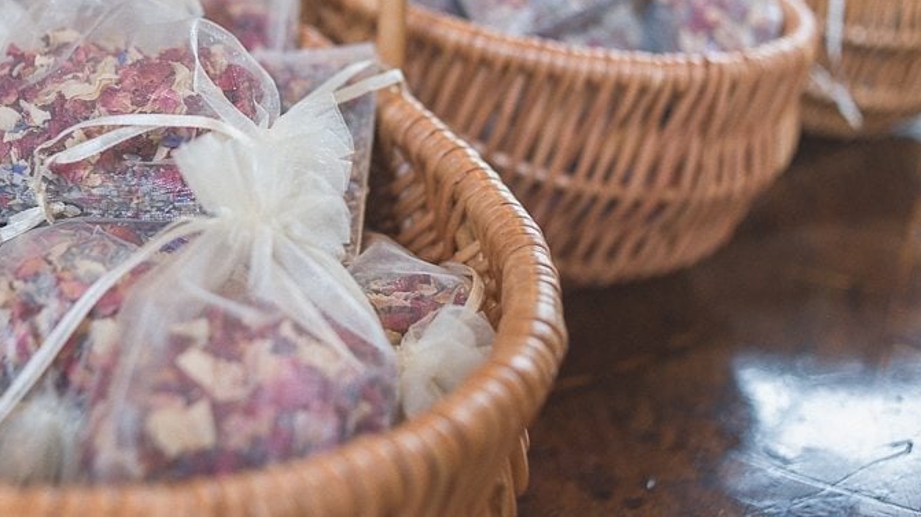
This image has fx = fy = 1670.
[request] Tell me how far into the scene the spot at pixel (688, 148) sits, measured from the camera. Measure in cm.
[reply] Roughly 60.9cm
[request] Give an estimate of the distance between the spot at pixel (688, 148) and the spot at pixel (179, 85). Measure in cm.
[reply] Roughly 20.7cm
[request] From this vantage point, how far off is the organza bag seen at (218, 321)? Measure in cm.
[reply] Roughly 45.2cm
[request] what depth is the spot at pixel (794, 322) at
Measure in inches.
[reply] Roughly 25.1in
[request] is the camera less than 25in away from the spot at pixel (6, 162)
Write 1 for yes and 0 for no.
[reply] 1
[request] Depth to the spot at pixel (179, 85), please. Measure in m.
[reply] Roughly 0.501m
